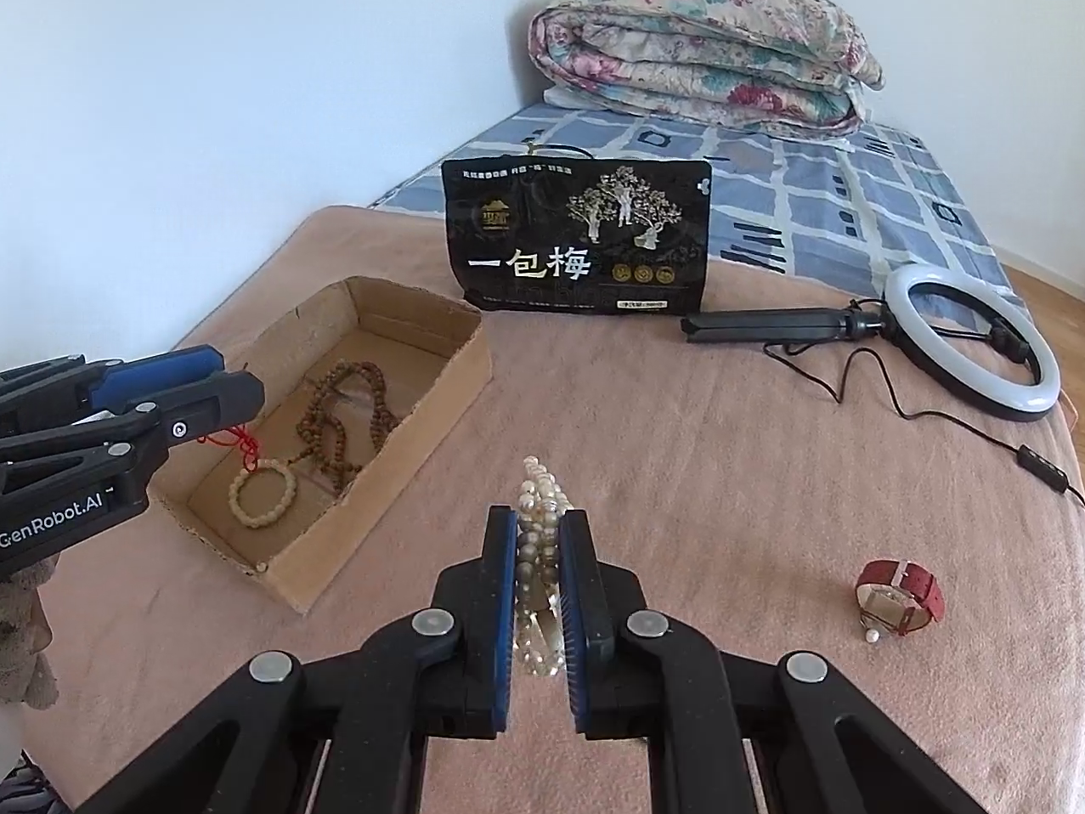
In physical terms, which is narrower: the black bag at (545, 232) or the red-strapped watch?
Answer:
the red-strapped watch
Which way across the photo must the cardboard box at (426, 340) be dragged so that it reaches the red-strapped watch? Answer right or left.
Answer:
right
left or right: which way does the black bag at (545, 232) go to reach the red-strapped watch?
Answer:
right
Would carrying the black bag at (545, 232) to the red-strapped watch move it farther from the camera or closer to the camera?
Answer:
closer
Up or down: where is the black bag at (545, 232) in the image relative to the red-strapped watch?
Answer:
up
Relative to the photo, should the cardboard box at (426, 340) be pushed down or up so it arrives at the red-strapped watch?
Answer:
down
